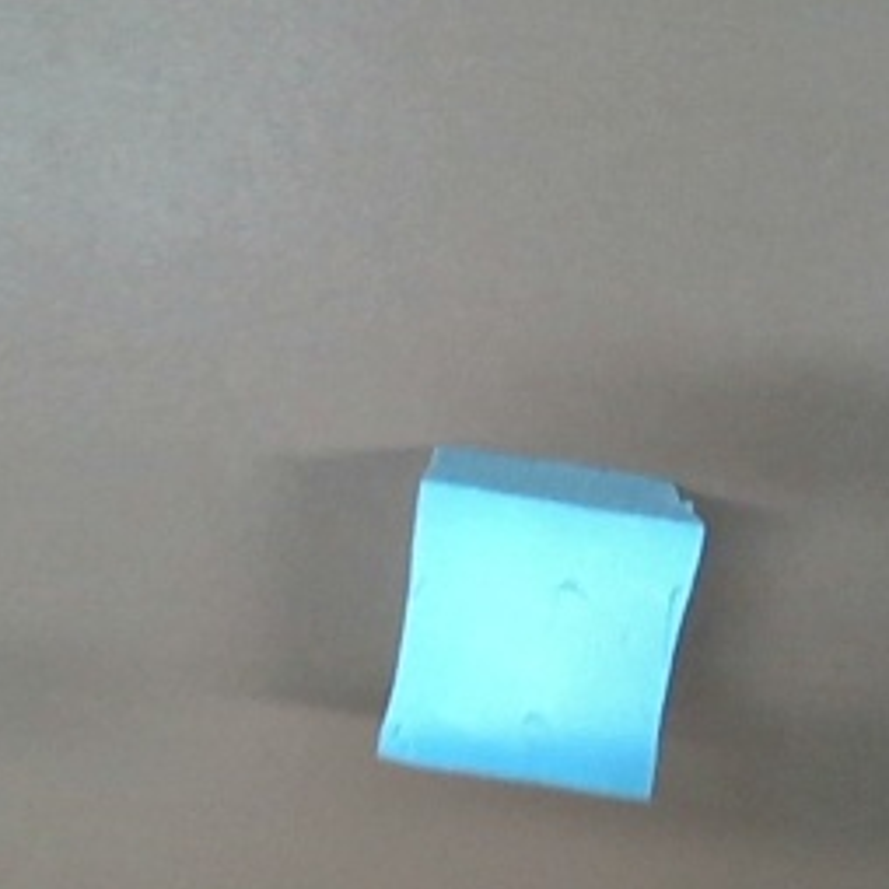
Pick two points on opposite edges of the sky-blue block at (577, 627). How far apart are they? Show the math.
Physical size: about 5.8 cm
Endpoints: (408, 601), (678, 643)
Size in pixels = sqrt((678 - 408)^2 + (643 - 601)^2) = 273 px
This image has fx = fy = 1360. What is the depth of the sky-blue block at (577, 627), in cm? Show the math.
Distance from the camera = focal length * physical size / size in pixels = 1360 * 5.8 / 273 = 28.9 cm
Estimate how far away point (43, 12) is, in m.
0.314
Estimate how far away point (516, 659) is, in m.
0.288
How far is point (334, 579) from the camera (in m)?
0.343
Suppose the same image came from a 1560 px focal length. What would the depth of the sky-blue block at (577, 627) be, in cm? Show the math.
Distance from the camera = focal length * physical size / size in pixels = 1560 * 5.8 / 273 = 33.1 cm
